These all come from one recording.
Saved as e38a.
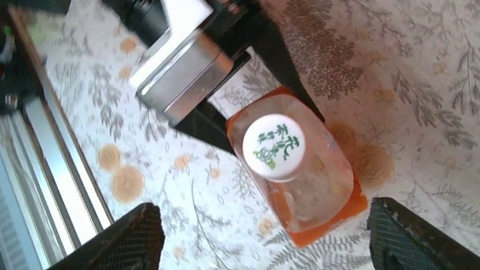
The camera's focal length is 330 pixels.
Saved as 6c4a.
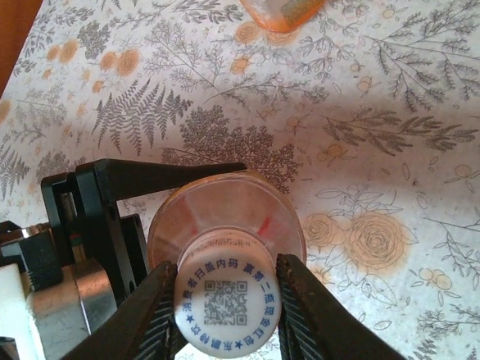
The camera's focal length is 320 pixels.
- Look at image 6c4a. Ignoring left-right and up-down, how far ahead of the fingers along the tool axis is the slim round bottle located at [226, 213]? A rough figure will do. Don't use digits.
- Thirty-four millimetres.
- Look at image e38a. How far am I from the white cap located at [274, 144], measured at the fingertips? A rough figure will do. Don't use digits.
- Fifty-one millimetres.
